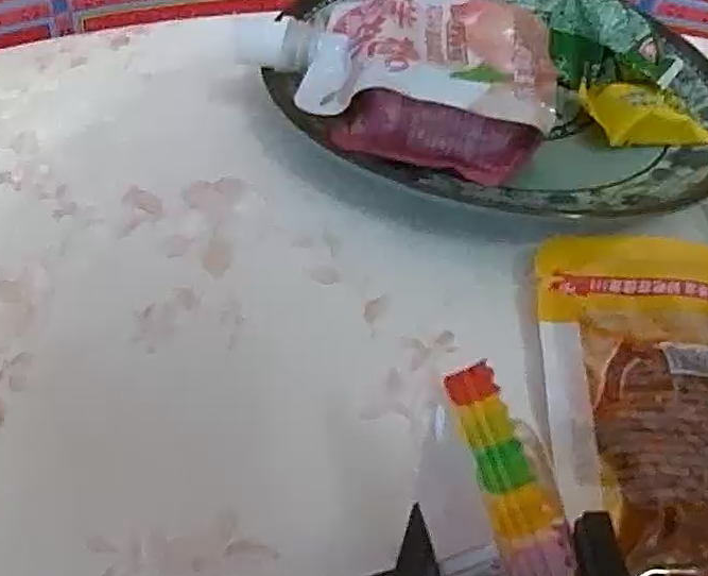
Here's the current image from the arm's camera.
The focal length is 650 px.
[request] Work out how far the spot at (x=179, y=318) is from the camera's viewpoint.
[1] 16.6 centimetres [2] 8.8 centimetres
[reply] [1]
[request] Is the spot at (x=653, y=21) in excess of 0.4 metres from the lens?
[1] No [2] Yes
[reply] [1]
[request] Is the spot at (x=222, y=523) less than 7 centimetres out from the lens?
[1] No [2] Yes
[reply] [1]
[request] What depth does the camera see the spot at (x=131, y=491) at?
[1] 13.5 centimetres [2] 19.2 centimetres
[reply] [1]
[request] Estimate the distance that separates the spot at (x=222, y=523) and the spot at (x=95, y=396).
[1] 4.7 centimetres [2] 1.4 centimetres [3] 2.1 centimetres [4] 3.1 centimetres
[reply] [1]
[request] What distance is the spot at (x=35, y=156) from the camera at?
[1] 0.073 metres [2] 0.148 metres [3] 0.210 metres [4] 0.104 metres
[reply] [3]
